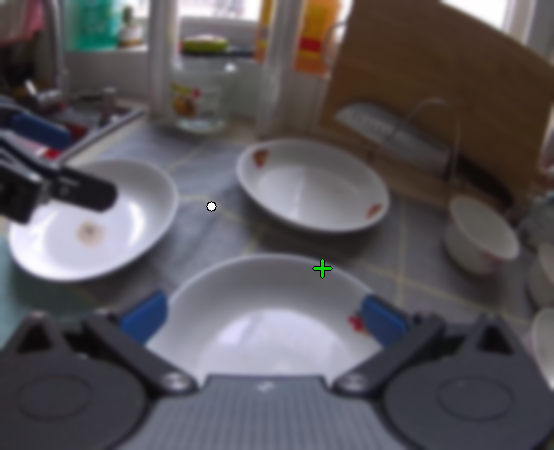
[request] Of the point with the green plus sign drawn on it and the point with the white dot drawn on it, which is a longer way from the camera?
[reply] The point with the white dot drawn on it.
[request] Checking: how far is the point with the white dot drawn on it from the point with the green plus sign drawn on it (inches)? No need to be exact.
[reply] 5 in.
